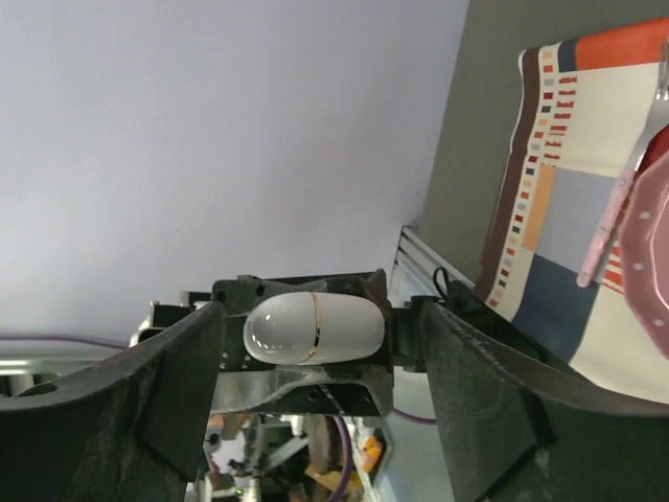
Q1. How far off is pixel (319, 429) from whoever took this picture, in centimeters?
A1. 170.5 cm

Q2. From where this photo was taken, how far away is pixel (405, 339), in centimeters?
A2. 47.3 cm

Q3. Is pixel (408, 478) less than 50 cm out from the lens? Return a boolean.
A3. False

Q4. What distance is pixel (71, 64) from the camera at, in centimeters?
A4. 56.8 cm

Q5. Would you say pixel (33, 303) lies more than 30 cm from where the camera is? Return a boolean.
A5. True

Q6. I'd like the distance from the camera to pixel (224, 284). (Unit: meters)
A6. 0.235 m

